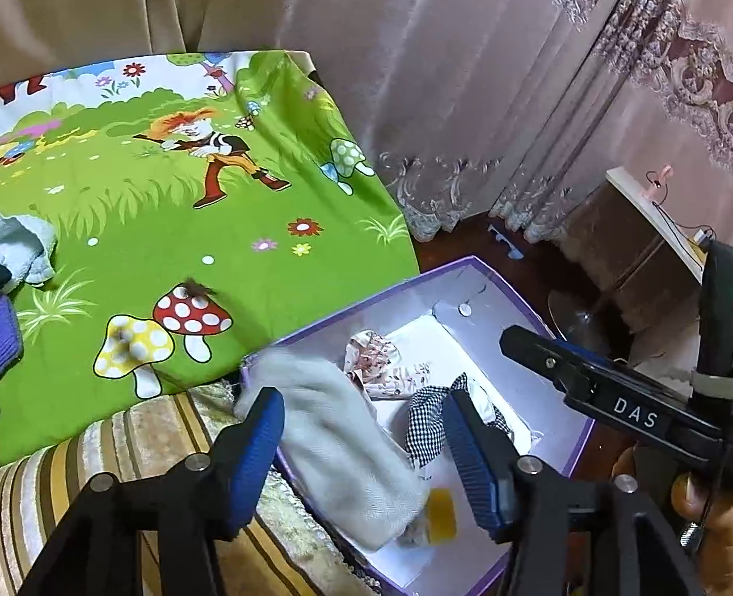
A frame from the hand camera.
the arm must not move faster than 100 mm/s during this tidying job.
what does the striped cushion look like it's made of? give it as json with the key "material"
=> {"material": "fabric"}
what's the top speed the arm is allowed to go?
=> the arm can go at most 100 mm/s.
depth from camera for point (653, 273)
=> 1315 mm
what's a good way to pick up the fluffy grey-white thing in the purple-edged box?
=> pinch a fold and lift slowly
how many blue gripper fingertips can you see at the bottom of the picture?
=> there are two of them.
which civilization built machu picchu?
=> the inca
